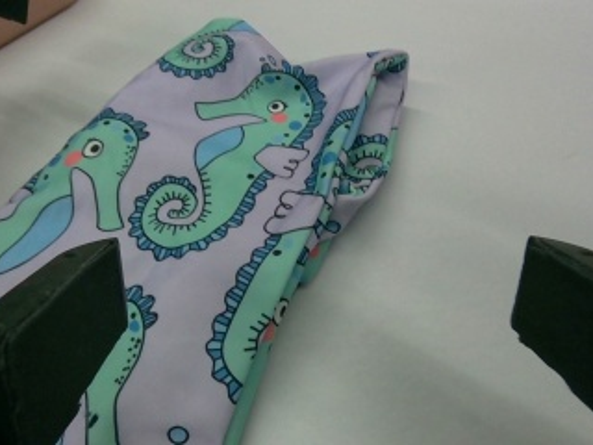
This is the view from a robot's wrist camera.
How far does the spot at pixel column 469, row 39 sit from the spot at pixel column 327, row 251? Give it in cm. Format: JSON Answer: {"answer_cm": 16.8}
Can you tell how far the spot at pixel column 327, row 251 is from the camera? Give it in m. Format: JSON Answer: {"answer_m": 0.162}
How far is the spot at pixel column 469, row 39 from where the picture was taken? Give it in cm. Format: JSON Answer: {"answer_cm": 24.0}
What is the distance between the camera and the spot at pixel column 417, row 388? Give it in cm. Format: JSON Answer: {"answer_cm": 12.8}
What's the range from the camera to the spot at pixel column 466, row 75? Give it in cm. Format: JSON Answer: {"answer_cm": 22.1}
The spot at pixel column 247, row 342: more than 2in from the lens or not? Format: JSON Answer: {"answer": true}
